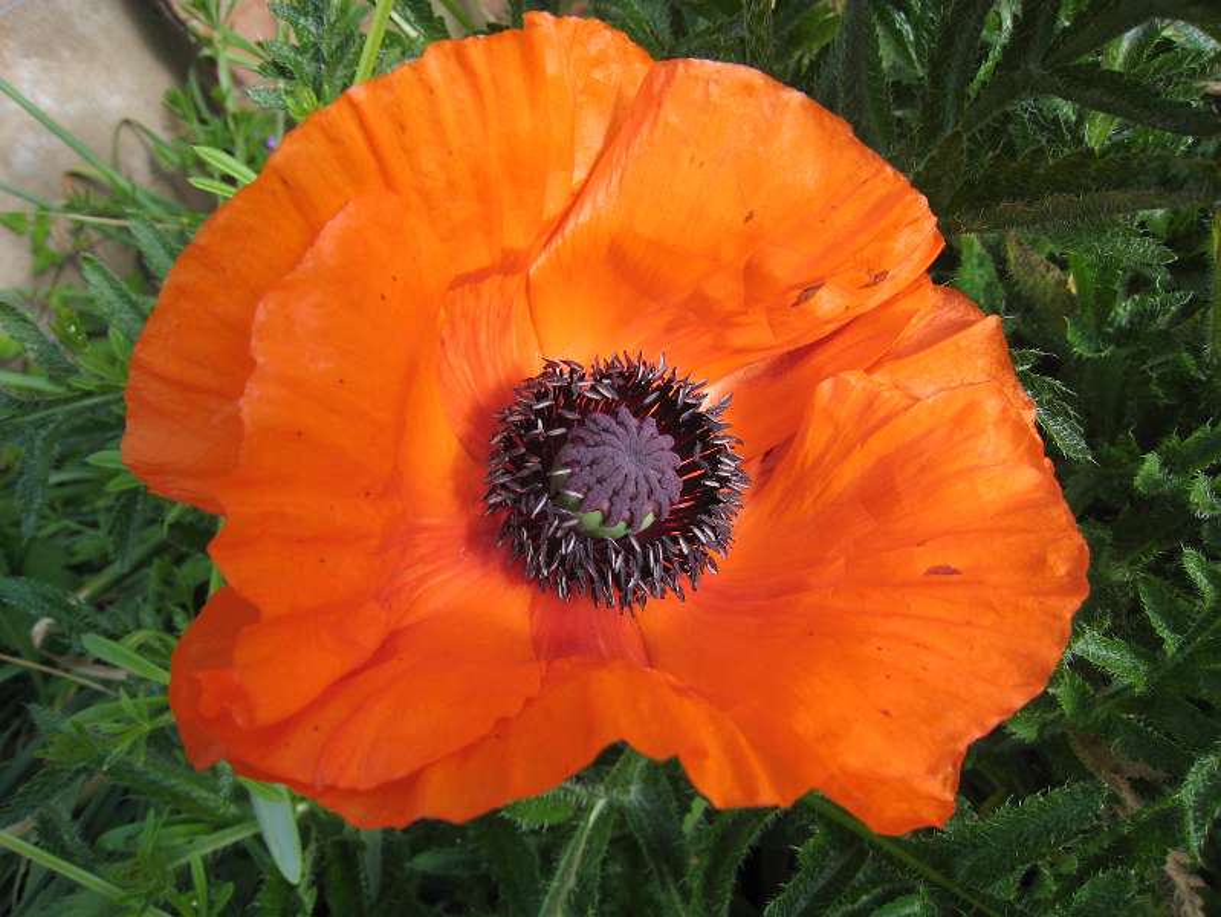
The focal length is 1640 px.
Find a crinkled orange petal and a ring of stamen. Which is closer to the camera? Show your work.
Crinkled orange petal: at (375, 138), depth ≈ 21.0 cm
Ring of stamen: at (613, 480), depth ≈ 23.5 cm
Comparison: 21.0 < 23.5
Closer to the camera: crinkled orange petal
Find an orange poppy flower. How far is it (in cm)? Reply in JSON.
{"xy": [582, 457], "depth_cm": 23.6}
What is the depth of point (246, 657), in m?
0.193
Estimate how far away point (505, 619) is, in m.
0.238
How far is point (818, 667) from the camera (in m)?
0.217
